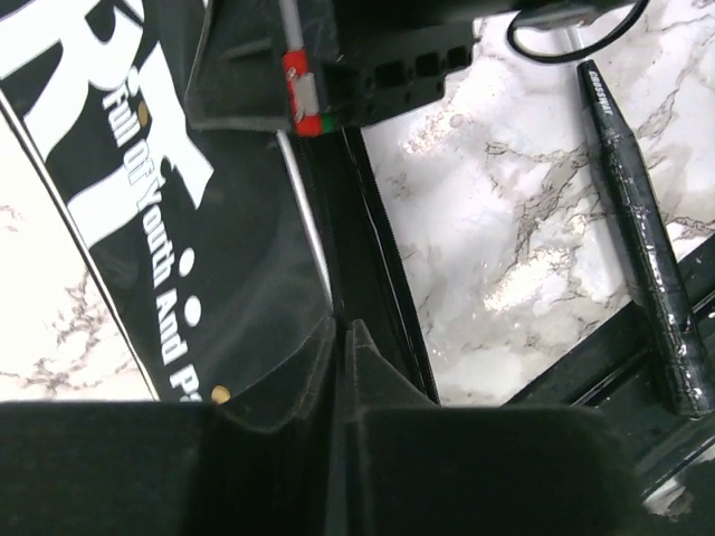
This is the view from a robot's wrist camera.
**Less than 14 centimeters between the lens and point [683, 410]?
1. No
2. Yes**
1.

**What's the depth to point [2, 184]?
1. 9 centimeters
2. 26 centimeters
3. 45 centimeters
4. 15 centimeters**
2.

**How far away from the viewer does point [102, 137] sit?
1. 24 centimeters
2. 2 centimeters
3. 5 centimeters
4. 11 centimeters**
1.

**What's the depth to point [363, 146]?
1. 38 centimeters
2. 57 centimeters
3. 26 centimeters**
3.

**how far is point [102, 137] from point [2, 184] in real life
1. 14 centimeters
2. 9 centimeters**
2.

